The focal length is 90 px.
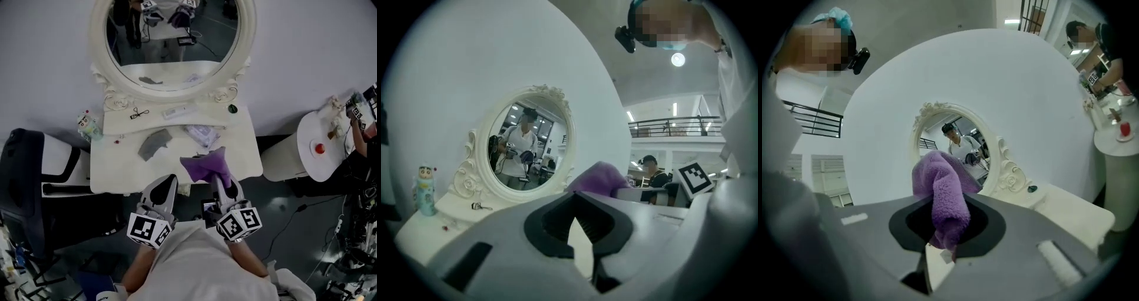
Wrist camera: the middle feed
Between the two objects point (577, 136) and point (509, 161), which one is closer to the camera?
point (509, 161)

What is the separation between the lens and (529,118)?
47.3cm

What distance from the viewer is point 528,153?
483 millimetres

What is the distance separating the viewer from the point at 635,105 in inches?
152.68

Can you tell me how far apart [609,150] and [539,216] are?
41.10 inches

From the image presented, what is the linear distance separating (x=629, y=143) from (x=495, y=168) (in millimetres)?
2019

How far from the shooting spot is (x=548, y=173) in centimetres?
56.0

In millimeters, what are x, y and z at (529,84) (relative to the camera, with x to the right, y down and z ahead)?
(-230, -363, 408)

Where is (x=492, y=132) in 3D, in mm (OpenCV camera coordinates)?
(-387, -81, 350)

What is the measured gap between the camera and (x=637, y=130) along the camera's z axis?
3.466m

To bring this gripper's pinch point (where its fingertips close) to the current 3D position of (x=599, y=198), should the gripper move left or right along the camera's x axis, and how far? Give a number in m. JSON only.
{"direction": "right", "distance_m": 0.023}

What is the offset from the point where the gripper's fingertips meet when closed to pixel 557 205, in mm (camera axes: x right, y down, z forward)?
(-21, -1, -35)

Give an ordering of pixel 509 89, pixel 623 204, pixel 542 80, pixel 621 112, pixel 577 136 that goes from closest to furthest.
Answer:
pixel 623 204
pixel 509 89
pixel 542 80
pixel 577 136
pixel 621 112

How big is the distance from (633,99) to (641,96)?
0.442m

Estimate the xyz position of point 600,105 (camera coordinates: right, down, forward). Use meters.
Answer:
(0.308, -0.456, 0.852)

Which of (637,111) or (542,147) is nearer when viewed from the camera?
(542,147)

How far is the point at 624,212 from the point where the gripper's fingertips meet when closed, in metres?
0.064

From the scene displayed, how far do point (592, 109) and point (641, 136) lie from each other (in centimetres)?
386.4

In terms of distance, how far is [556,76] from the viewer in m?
0.514

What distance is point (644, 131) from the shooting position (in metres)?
3.239

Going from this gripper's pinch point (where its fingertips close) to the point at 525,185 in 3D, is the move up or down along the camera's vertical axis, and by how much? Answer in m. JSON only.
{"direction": "down", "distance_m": 0.155}

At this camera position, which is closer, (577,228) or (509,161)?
(509,161)

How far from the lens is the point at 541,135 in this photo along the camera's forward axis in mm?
527

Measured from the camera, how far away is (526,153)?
0.475 metres

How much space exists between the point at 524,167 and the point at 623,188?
0.483 metres

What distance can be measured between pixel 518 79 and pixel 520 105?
0.147 m

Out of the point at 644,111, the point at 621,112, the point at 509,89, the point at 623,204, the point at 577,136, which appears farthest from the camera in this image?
the point at 644,111
